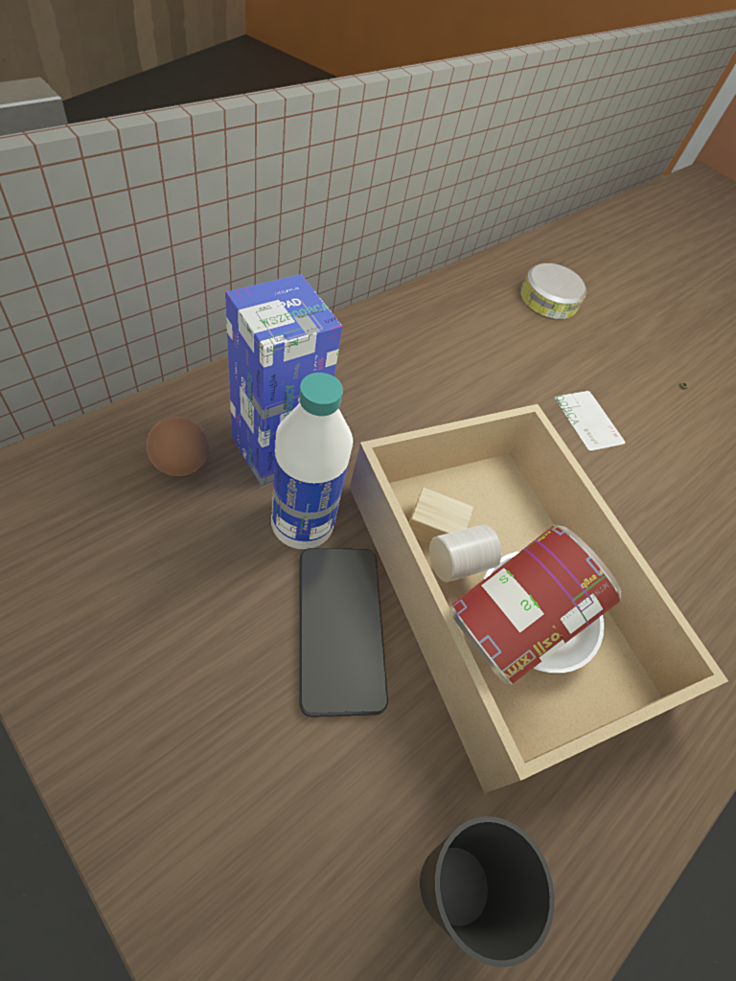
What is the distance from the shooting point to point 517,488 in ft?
2.05

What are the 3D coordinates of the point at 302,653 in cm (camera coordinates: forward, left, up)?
(48.2, 5.5, -13.7)

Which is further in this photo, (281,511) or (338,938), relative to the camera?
(281,511)

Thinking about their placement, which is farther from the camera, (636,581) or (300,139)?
(300,139)

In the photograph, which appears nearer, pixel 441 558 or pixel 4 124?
pixel 441 558

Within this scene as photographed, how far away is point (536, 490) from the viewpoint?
2.037 ft

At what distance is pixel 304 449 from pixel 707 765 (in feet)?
1.43

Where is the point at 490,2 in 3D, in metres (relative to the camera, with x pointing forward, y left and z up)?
(2.615, -0.554, 2.215)

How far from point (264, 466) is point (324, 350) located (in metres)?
0.14

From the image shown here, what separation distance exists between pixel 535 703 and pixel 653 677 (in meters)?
0.12

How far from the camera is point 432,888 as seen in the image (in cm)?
35.2

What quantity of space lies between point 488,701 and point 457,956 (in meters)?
0.17

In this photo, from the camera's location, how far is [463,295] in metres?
0.80

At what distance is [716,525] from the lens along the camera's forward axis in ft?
2.12

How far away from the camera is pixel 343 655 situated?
48.7cm

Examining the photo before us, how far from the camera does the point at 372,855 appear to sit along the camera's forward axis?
1.372ft

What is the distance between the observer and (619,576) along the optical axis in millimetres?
534
